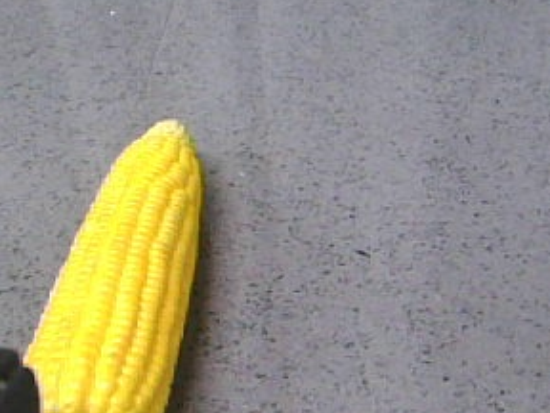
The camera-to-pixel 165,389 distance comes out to 32.9 centimeters.
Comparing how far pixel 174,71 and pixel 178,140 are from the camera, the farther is pixel 174,71.
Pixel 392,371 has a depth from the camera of 35.9 centimeters.
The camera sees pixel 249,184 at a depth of 45.2 centimeters.
